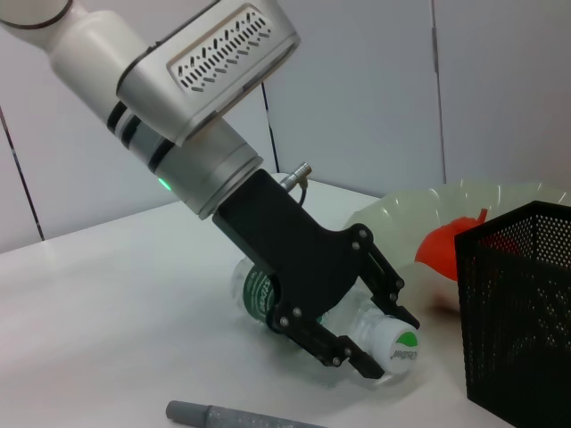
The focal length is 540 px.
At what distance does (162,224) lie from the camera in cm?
78.9

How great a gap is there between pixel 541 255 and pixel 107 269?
0.488m

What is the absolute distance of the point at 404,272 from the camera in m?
0.401

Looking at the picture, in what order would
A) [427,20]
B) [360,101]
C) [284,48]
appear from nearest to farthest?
1. [284,48]
2. [427,20]
3. [360,101]

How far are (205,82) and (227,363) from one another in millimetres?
230

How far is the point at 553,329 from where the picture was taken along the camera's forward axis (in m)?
0.265

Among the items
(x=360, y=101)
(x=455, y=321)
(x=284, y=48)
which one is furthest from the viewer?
(x=360, y=101)

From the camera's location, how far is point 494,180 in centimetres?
57.3

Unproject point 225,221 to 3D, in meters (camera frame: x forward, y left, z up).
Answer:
(0.314, 0.039, -0.004)

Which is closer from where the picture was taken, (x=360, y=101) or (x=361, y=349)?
(x=361, y=349)

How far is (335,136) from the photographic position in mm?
801

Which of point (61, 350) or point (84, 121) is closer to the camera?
point (61, 350)

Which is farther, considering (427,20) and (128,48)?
(427,20)

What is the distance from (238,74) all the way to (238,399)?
0.722ft

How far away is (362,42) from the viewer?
68.7 cm

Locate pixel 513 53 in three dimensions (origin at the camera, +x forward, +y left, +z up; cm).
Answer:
(51.0, -20.8, 15.2)

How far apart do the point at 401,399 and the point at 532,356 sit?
0.314ft

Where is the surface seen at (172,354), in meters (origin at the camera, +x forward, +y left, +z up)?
(0.443, 0.097, -0.114)

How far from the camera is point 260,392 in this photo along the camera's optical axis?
37.6 centimetres

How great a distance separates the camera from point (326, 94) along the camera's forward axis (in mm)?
789

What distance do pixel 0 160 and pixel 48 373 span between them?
1.415ft

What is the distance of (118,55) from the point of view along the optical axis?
0.307m

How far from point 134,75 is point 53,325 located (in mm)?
348
